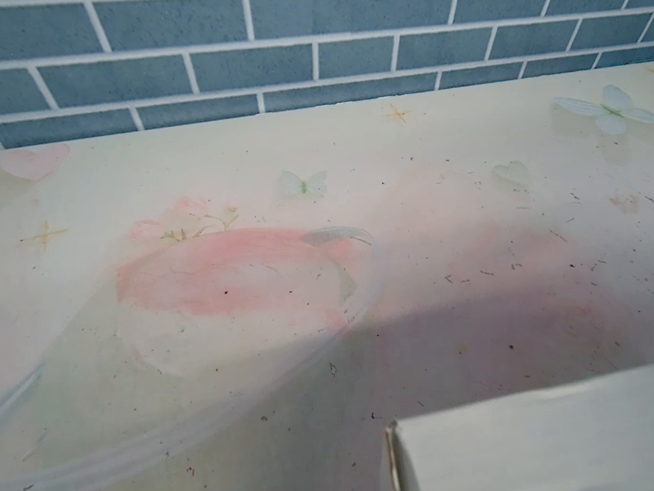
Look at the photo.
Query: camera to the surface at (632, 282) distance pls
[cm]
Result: In camera coordinates, the surface at (632, 282) has a depth of 26.4 centimeters.
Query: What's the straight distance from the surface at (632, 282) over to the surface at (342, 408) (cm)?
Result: The surface at (632, 282) and the surface at (342, 408) sit about 24.2 centimeters from each other.
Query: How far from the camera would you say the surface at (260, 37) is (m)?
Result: In camera coordinates, the surface at (260, 37) has a depth of 0.411 meters.
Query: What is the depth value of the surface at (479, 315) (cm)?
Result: From the viewpoint of this photo, the surface at (479, 315) is 24.9 centimeters away.
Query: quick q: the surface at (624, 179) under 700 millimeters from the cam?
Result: yes
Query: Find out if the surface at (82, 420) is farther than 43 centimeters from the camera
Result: no
